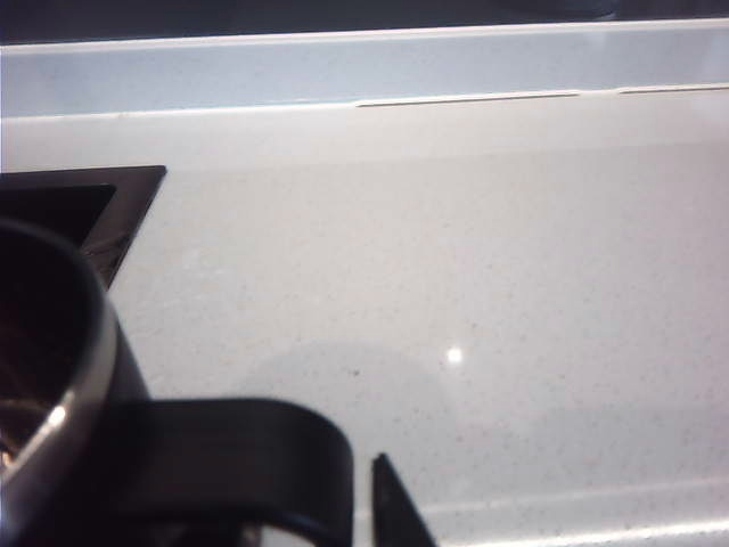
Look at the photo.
the spot at pixel (x=196, y=386) depth ... 21 cm
viewer distance to the spot at pixel (x=600, y=258) ... 27 cm
estimated 3D distance, the spot at pixel (x=345, y=67) to the spot at pixel (x=23, y=109) ... 26 cm
distance from camera to the spot at pixel (x=650, y=57) ... 45 cm
direct distance the spot at pixel (x=196, y=386)–the spot at pixel (x=185, y=331) ... 3 cm
